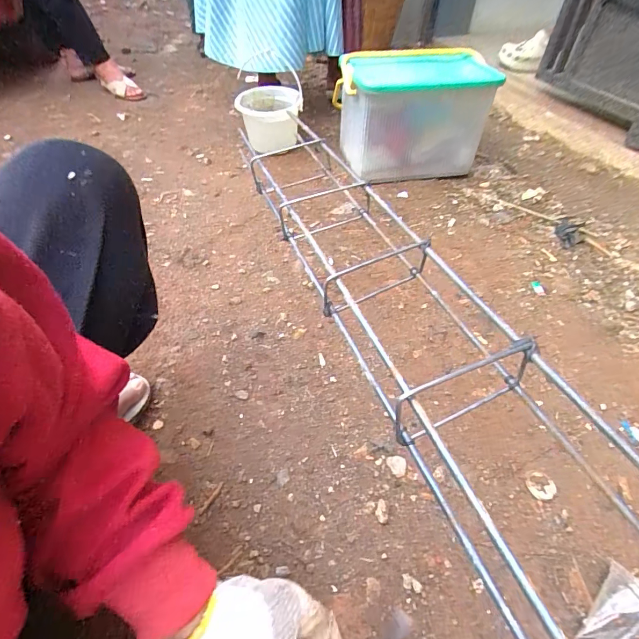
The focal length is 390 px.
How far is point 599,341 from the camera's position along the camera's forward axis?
0.654m

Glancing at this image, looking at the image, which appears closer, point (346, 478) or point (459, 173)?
point (346, 478)

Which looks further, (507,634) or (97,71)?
(97,71)

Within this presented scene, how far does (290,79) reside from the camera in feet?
3.621

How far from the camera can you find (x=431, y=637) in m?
0.403

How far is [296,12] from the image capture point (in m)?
1.010

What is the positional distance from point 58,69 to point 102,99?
0.254m

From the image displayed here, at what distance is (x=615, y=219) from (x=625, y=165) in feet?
0.827

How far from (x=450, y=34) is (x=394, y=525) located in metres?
1.708

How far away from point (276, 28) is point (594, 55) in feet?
2.848

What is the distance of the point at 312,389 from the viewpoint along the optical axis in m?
0.608

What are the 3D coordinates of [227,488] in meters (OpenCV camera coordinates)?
(-0.118, 0.218, 0.507)

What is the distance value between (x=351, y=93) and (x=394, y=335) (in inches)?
22.68

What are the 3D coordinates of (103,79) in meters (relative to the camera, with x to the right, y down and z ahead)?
(-0.891, -0.991, 1.628)

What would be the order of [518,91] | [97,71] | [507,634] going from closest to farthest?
[507,634]
[518,91]
[97,71]

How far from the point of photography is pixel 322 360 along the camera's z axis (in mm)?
643

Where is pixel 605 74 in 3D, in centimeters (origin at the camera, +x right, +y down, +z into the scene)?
(78.1, -66.9, 107.5)

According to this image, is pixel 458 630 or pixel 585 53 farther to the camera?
pixel 585 53

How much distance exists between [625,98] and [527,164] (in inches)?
10.61

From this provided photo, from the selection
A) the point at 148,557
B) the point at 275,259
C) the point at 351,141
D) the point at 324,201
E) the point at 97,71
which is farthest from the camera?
the point at 97,71

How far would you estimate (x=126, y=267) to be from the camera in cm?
36.8

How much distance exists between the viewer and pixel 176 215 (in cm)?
95.3

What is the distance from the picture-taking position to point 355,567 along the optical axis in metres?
0.447
